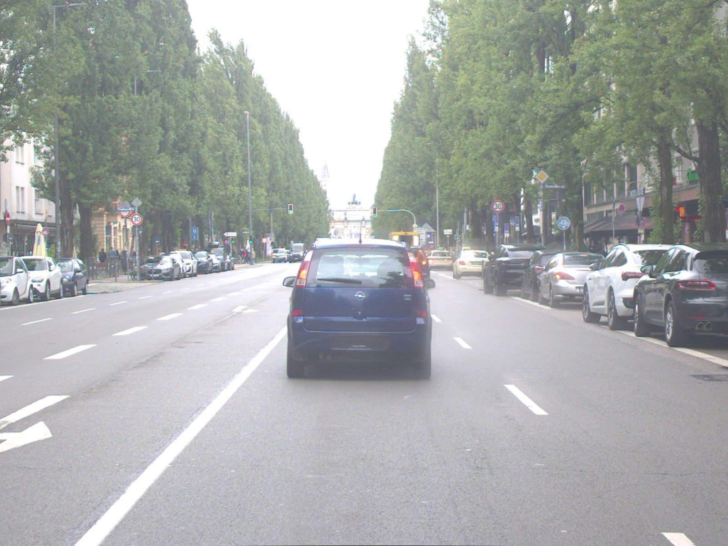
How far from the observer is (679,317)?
956 inches

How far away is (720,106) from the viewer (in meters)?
38.5

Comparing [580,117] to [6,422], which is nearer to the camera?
[6,422]

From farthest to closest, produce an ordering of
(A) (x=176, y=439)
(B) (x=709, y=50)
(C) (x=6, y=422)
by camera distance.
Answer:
(B) (x=709, y=50) → (C) (x=6, y=422) → (A) (x=176, y=439)

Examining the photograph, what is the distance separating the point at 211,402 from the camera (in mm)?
15157

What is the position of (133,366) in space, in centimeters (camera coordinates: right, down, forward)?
(-289, 117, 1958)

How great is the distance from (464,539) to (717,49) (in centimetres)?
3096

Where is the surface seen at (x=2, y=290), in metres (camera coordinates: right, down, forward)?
(-10.21, 0.49, 43.96)

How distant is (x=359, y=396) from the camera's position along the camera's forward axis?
15866 mm

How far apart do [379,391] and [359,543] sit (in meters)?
8.49

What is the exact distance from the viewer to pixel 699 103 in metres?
44.1

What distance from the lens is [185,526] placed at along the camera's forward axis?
8.58 m

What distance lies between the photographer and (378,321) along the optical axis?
55.9 ft

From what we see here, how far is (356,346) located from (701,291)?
26.4 ft

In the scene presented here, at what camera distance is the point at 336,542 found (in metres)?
8.09

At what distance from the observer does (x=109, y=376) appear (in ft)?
59.7

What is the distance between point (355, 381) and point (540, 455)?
254 inches

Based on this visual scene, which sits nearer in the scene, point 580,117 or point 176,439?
point 176,439

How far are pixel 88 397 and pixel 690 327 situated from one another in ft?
36.7

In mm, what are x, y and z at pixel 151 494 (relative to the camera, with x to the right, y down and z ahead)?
(-1293, 1338, 9471)

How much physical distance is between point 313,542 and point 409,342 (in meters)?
9.04

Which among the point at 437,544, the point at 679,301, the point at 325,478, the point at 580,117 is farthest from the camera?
the point at 580,117
